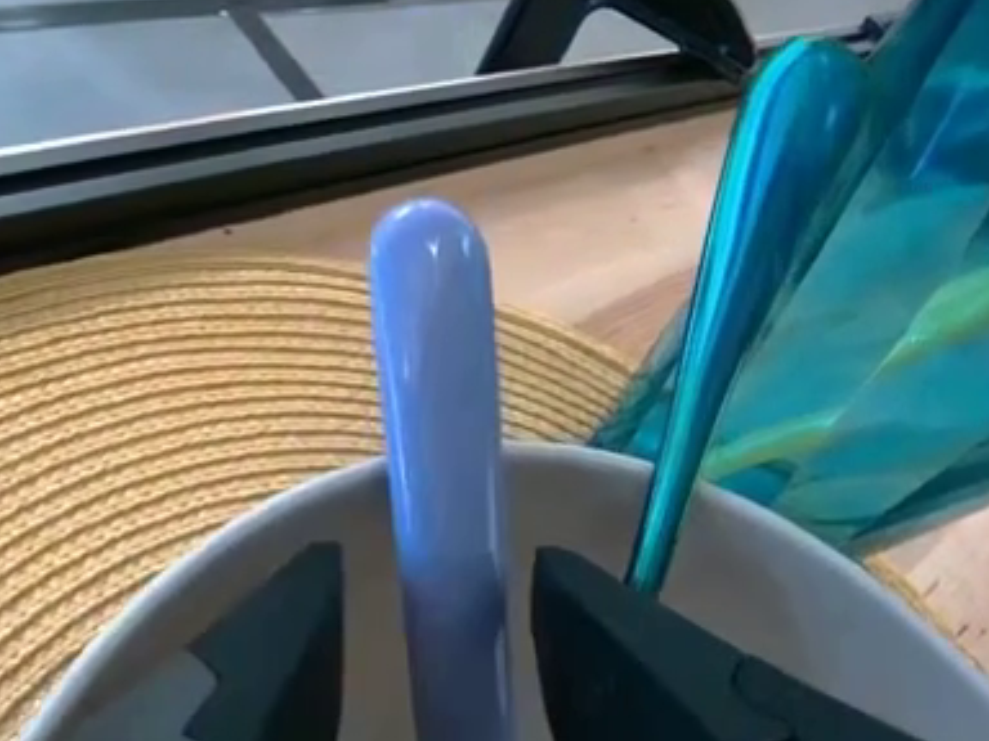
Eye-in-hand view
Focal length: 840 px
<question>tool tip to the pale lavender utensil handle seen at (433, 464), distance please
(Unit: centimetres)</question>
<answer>around 2.3 cm</answer>
